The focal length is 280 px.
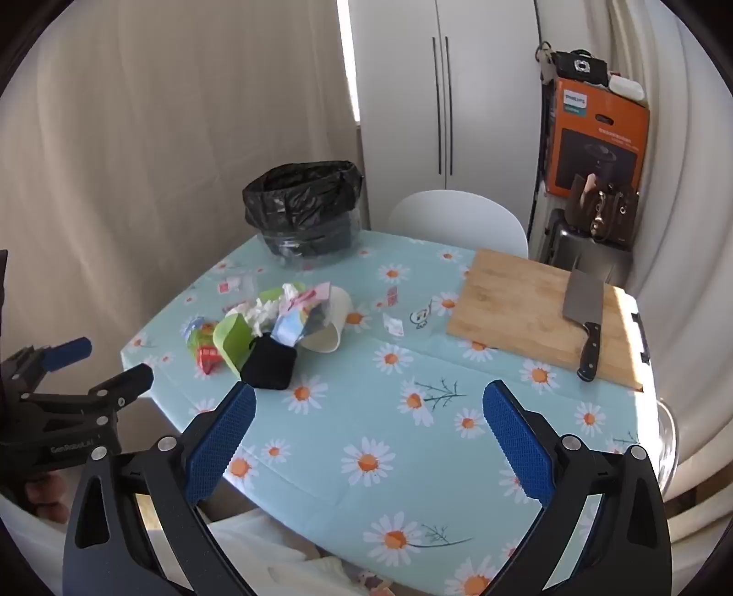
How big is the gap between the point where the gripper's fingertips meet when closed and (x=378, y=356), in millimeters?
275

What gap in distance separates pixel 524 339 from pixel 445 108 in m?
1.312

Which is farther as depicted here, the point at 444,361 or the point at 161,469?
the point at 444,361

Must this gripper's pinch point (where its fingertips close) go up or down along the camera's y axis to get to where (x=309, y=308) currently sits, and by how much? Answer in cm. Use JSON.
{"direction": "up", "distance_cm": 3.2}

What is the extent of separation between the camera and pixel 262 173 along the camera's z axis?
37.17 inches

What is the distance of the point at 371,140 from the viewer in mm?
1445

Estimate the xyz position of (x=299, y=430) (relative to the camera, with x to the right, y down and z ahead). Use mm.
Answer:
(-83, 158, 323)

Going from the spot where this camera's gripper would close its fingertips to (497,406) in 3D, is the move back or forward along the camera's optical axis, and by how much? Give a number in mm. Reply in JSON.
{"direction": "back", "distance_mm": 34}

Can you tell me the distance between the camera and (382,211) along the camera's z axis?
1740 millimetres

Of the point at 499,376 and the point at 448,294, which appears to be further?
the point at 448,294

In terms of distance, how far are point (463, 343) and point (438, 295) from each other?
0.382 ft

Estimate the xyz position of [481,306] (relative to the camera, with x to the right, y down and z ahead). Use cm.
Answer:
(18.7, 0.3, 43.1)

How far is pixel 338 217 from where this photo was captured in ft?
1.705

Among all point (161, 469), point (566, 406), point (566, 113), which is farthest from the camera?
point (566, 113)

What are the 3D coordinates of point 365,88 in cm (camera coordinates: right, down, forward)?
(0.0, -120.3, 123.6)

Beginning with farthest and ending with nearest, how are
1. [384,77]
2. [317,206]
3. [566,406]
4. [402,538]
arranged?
[384,77], [317,206], [566,406], [402,538]

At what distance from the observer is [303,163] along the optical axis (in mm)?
626

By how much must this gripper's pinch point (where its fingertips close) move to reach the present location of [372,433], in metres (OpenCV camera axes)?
(0.007, 0.117, 0.185)

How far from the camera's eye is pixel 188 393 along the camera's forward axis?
1.218ft

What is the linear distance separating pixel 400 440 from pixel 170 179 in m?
0.875

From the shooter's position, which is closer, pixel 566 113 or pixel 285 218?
pixel 285 218

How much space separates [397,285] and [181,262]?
0.689 m

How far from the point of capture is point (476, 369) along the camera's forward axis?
14.35 inches

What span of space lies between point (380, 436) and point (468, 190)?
1.436 meters

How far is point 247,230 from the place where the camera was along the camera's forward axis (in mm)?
971

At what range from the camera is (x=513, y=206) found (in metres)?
1.310

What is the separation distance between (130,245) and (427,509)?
2.879 ft
